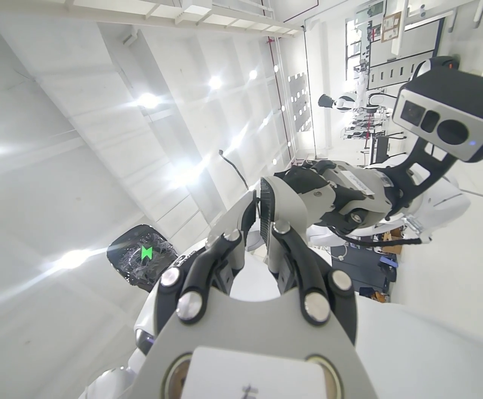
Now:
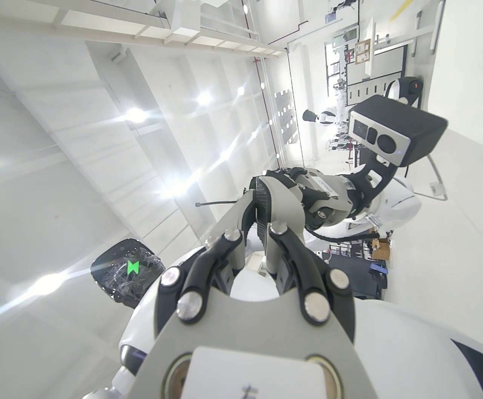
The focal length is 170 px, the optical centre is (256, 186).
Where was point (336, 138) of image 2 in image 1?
[352, 125]
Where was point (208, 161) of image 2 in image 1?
[218, 149]
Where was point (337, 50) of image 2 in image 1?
[360, 27]
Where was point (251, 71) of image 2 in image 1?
[264, 52]
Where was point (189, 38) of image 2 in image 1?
[201, 17]
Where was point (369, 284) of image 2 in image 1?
[377, 276]
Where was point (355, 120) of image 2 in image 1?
[407, 101]
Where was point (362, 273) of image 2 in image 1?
[370, 265]
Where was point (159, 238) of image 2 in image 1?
[172, 222]
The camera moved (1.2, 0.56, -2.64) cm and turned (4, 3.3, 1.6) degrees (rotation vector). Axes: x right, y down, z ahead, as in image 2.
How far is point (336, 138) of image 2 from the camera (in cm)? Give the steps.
In image 1: (352, 125)
Lens distortion: small
With the camera's turn undone = (352, 125) rotated by (-4, -3.3, -1.6) degrees = (336, 137)
Shift in y = 137 - 138 = -1 px, too small to triangulate
Depth by eye ≈ 580.0 cm
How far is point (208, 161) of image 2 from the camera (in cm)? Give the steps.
In image 1: (218, 149)
Lens distortion: small
With the camera's turn undone = (218, 149) rotated by (-4, -3.3, -1.6) degrees = (207, 162)
Shift in x = 207 - 208 = -1 px, too small to triangulate
Depth by eye ≈ 577.8 cm
